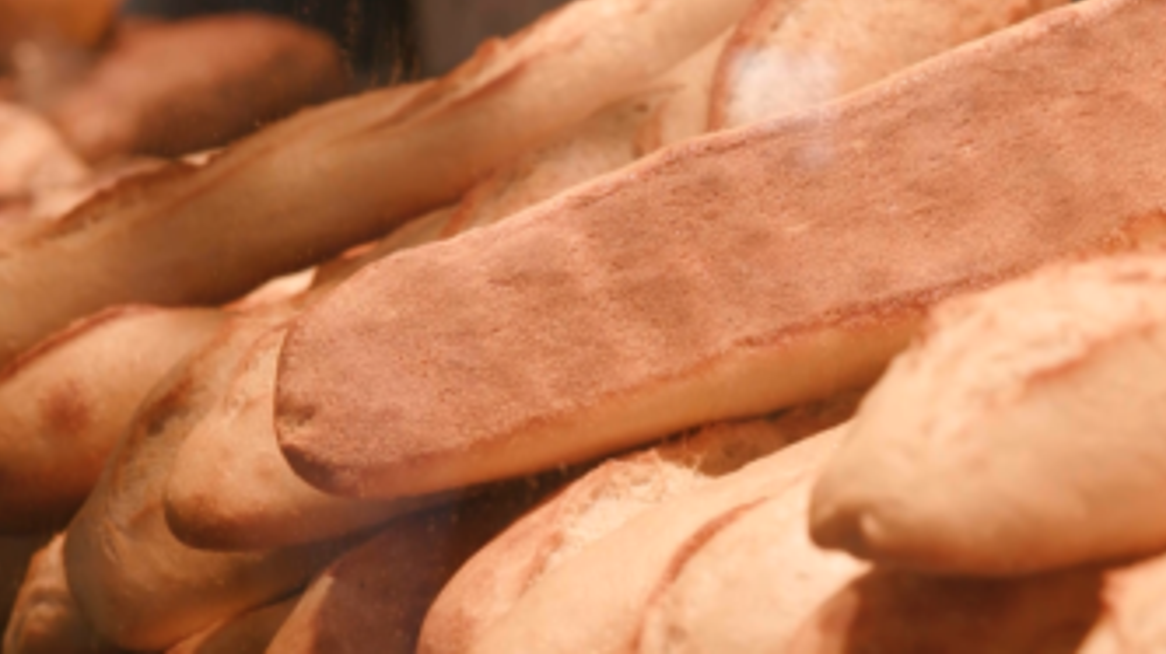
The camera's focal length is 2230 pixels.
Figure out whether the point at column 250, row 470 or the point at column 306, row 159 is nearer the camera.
The point at column 250, row 470
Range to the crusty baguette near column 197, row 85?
1.37 m
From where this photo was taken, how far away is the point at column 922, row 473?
0.88 m
